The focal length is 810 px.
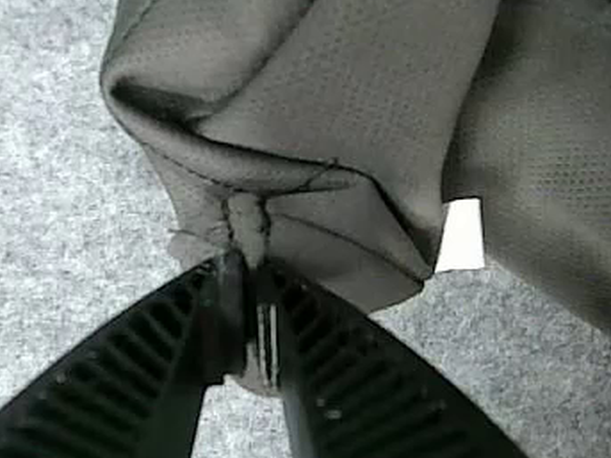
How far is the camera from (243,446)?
208 millimetres

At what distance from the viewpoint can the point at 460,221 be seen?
16.5 centimetres

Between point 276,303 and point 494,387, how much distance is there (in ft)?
0.309

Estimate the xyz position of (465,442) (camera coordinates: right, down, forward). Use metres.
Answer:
(0.017, 0.023, 0.092)

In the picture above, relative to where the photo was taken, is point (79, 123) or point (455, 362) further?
point (455, 362)

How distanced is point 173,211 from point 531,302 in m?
0.083

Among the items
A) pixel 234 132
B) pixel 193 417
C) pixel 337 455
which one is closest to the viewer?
pixel 337 455

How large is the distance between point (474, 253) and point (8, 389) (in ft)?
0.376

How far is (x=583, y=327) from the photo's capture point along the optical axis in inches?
7.52

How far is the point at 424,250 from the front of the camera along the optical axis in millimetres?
163

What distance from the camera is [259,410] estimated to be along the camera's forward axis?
0.202m

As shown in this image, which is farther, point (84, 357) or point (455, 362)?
point (455, 362)

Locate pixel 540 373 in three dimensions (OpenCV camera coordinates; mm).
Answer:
(55, 33, 197)

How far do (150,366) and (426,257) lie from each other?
0.241 ft

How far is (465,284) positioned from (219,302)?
0.077 meters

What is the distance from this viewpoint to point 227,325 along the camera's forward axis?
0.411 ft

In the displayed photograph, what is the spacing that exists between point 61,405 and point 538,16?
10.4cm

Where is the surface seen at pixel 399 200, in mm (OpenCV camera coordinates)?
(17, -5, 151)

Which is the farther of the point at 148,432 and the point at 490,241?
the point at 490,241

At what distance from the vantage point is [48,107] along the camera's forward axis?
161 mm

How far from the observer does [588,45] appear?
0.148 meters

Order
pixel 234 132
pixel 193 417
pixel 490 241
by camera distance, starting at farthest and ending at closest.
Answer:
pixel 490 241 > pixel 234 132 > pixel 193 417

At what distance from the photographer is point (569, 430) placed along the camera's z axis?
206 millimetres
